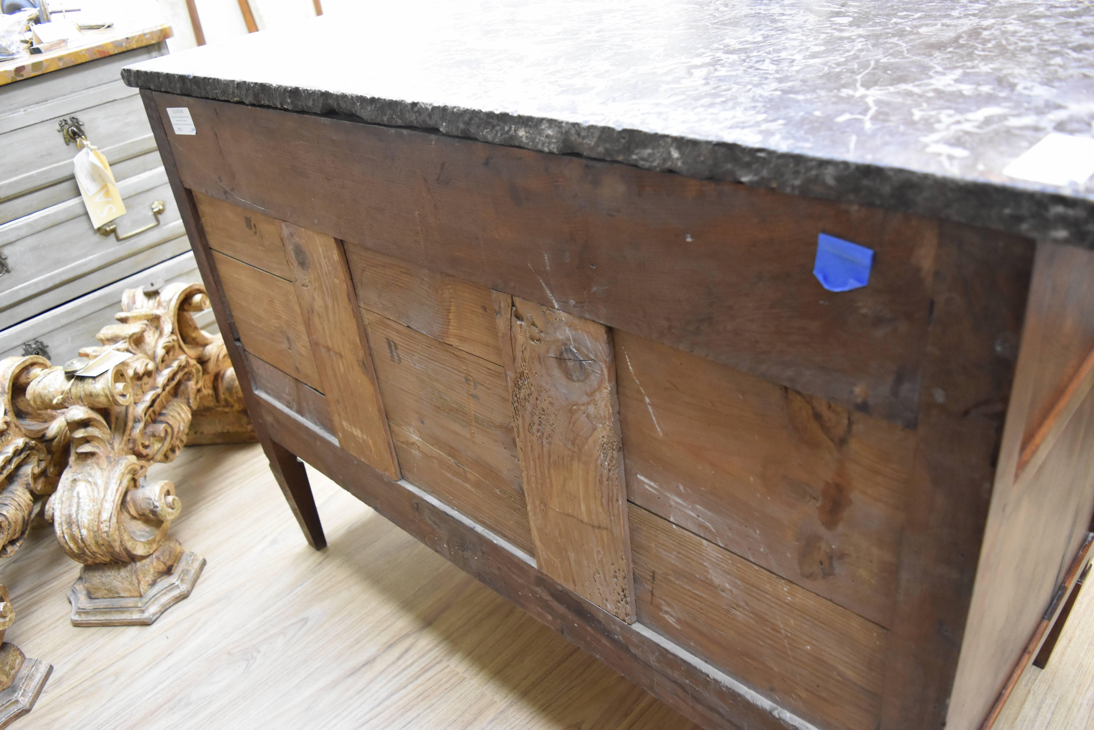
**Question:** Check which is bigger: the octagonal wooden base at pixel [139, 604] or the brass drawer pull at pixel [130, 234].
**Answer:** the octagonal wooden base

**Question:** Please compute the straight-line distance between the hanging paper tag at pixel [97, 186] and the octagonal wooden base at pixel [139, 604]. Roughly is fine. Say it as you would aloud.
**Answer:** two feet

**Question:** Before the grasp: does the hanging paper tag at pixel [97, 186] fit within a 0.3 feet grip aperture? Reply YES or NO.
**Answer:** YES

